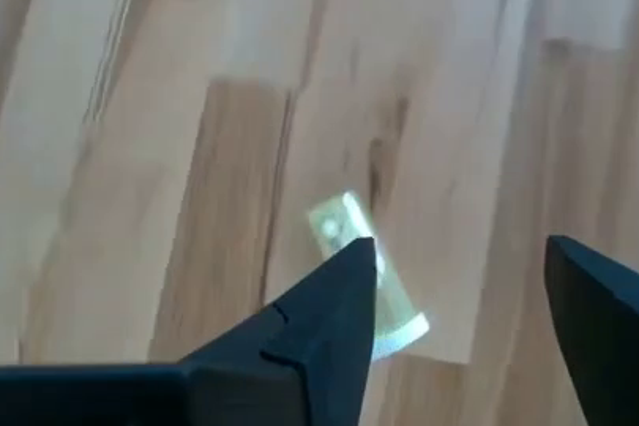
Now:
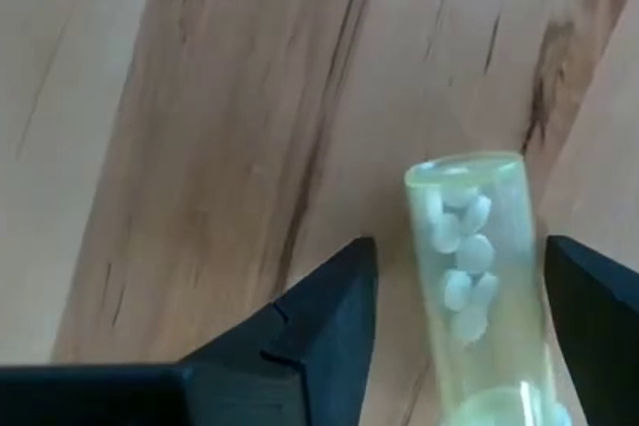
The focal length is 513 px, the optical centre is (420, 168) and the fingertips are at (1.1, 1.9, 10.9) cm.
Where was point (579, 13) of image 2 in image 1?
[383, 133]
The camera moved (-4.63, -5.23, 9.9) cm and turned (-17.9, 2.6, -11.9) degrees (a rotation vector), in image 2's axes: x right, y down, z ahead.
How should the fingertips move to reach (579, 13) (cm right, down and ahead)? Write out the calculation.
In image 1: (383, 133)
Lens distortion: small
With the camera's turn undone = (383, 133) rotated by (17.9, -2.6, 11.9) degrees = (382, -47)
Shift in x = 382 − 579 = -197 px
Pixels from centre = 382 − 420 = -38 px
Depth = (focal length × move right − pixels from centre × move ahead) / shift = (513 × (-4.63) − (-38) × 9.9) / (-197) = (-2375.19 − (-376.2)) / (-197) = -1998.99 / (-197) = 10.1 cm
Right of the camera = (x − centre x) × depth / focal length = (579 − 420) × 10.1 / 513 = 3.1 cm
Down from the camera = (y − centre y) × depth / focal length = (13 − 168) × 10.1 / 513 = -3.1 cm
From the fingertips = (right, down, depth) − fingertips = (3.1, -3.1, 10.1) − (1.1, 1.9, 10.9) = (2.0, -5.0, -0.8) cm
Between the fingers? no
